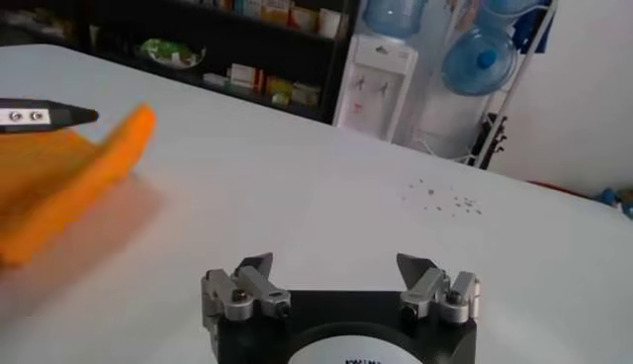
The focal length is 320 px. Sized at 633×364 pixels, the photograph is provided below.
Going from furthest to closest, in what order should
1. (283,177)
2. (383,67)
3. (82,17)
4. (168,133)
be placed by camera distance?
(82,17)
(383,67)
(168,133)
(283,177)

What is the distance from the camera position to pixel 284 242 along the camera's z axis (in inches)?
12.76

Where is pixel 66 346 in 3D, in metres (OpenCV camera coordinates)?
(-0.160, 0.103, 0.203)

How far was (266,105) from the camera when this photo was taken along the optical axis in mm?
1689

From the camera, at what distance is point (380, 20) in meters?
1.427

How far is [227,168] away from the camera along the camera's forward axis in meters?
0.422

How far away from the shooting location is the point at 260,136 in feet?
1.725

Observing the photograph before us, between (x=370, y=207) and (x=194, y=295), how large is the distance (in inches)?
9.21

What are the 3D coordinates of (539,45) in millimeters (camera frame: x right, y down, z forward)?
(885, -557, 1293)

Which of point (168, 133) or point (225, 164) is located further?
point (168, 133)

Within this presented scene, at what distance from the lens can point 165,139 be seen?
1.488 feet

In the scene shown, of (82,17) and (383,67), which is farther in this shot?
(82,17)

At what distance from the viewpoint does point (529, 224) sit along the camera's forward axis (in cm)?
45.4

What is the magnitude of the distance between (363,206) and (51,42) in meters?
2.477

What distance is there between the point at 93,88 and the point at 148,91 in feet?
0.284

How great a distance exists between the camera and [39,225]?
253 mm

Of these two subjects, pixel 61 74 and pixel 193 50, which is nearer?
pixel 61 74

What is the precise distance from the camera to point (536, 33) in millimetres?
1256

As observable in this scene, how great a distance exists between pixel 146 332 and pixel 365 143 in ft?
1.488

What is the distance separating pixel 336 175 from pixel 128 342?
1.035 feet

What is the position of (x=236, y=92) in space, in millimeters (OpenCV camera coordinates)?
(-457, -497, 1774)

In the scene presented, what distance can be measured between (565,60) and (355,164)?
5.458ft

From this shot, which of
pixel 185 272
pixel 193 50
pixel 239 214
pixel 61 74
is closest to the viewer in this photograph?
pixel 185 272
